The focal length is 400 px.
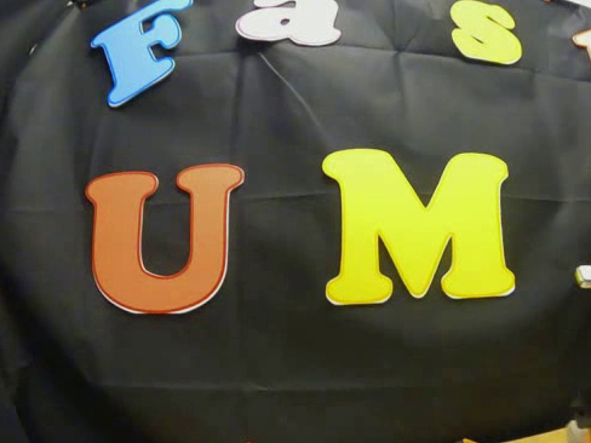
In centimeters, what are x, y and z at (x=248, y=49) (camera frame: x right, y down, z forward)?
(-10.7, -39.9, 71.3)

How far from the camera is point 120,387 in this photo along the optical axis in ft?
1.888

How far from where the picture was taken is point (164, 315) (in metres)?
0.604

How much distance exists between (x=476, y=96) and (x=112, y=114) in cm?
71.9

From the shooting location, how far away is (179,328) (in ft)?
1.963

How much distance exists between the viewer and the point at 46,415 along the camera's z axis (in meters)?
0.564

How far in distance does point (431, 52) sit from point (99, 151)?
68.6 centimetres

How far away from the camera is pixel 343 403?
560 mm

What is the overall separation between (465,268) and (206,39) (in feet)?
2.375

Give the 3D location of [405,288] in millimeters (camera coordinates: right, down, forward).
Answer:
(173, 119, 585)

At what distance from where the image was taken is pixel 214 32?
0.731m

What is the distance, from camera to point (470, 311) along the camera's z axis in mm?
573

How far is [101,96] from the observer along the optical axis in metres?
0.719

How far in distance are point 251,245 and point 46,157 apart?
0.481 meters

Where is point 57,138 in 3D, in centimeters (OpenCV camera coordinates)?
(-48.9, -21.5, 67.3)

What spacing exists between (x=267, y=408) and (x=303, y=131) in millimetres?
534

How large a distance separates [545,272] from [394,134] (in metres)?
0.392

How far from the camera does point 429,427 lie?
21.42 inches
